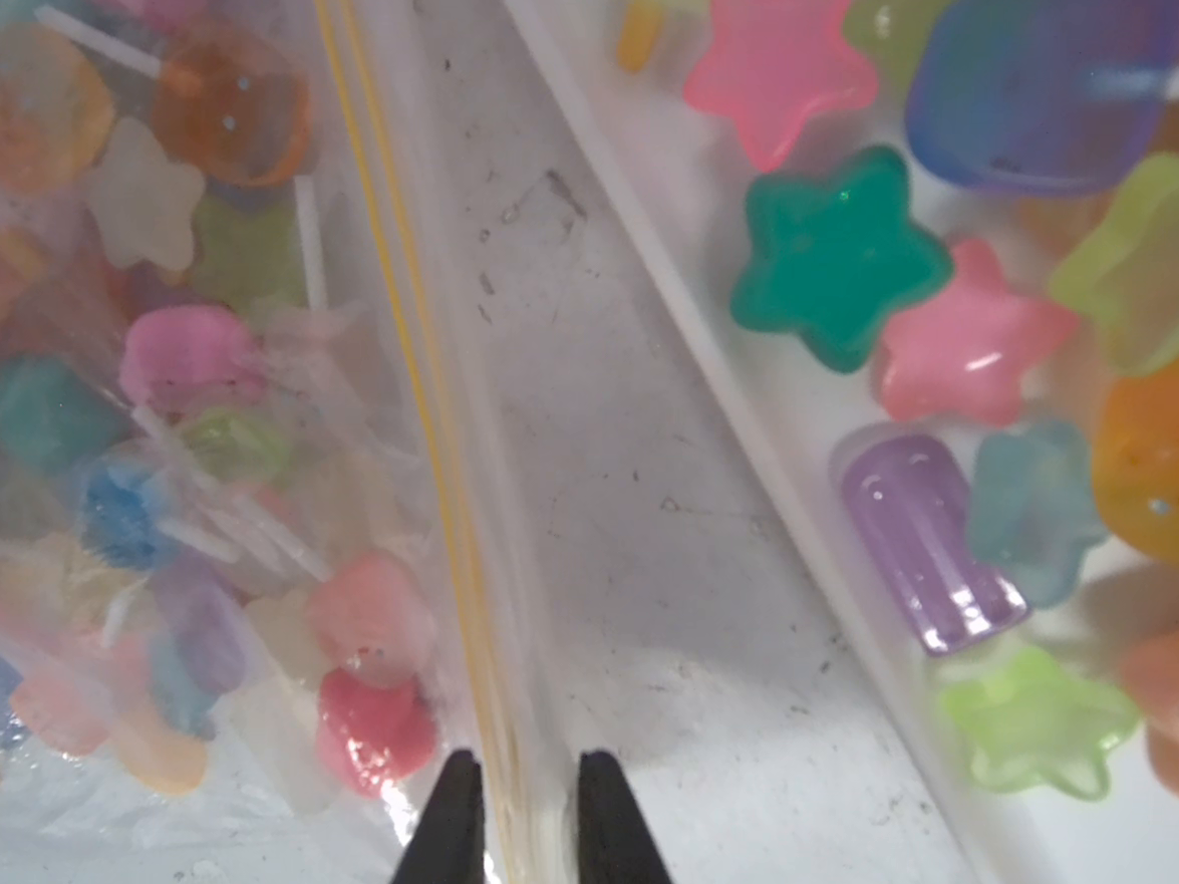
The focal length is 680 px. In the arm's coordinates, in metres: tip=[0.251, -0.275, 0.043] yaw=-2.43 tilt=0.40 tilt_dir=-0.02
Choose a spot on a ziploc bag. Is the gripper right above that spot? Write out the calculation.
Ziploc bag: at (68, 437)
Going straight down, the gripper lands at: (583, 683)
Offset right in the image: about -0.092 m
Offset up in the image: about 0.039 m
Image right, in the arm's axes = (cos(yaw), sin(yaw)) = (cos(-2.43), sin(-2.43)) = (-0.757, -0.653)
Image up, in the arm's axes = (-sin(yaw), cos(yaw)) = (0.653, -0.757)
Move = offset right * image right + offset up * image up = -0.092 * (-0.757, -0.653) + 0.039 * (0.653, -0.757) = (0.095, 0.031) m
Goal = tip + move = (0.251, -0.275) + (0.095, 0.031) = (0.346, -0.244) m
Distance to move = sqrt(0.095^2 + 0.031^2) = 0.100 m
Lined up (within 0.02 m)? 0.100 >= 0.02, so no
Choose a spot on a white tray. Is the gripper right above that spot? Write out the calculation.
White tray: at (1119, 881)
Going straight down, the gripper lands at: (583, 683)
Offset right in the image: about 0.078 m
Offset up in the image: about -0.013 m
Image right, in the arm's axes = (cos(yaw), sin(yaw)) = (cos(-2.43), sin(-2.43)) = (-0.757, -0.653)
Image up, in the arm's axes = (-sin(yaw), cos(yaw)) = (0.653, -0.757)
Move = offset right * image right + offset up * image up = 0.078 * (-0.757, -0.653) + (-0.013) * (0.653, -0.757) = (-0.068, -0.041) m
Goal = tip + move = (0.251, -0.275) + (-0.068, -0.041) = (0.183, -0.316) m
Distance to move = sqrt((-0.068)^2 + (-0.041)^2) = 0.079 m
Lined up (within 0.02 m)? 0.079 >= 0.02, so no
